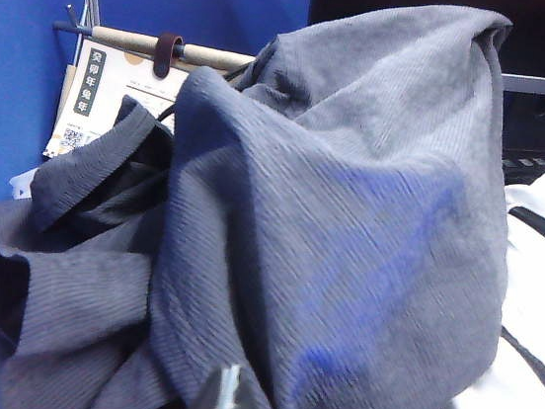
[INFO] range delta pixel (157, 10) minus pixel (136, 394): 379 millimeters.
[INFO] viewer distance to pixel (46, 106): 408 millimeters.
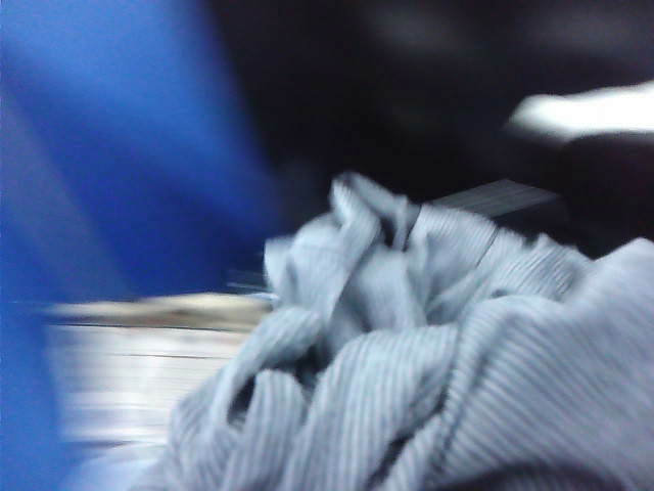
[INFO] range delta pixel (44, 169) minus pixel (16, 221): 67 millimeters.
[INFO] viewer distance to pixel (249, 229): 570 millimeters.
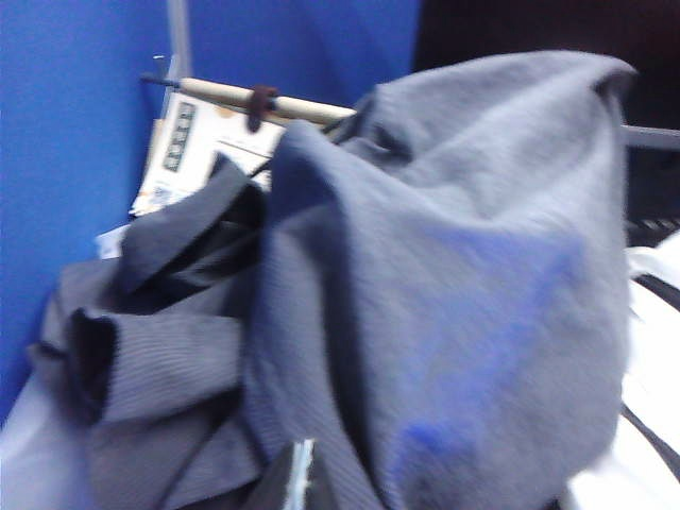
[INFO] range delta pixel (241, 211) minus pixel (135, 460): 96 millimeters.
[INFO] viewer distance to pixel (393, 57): 526 millimeters.
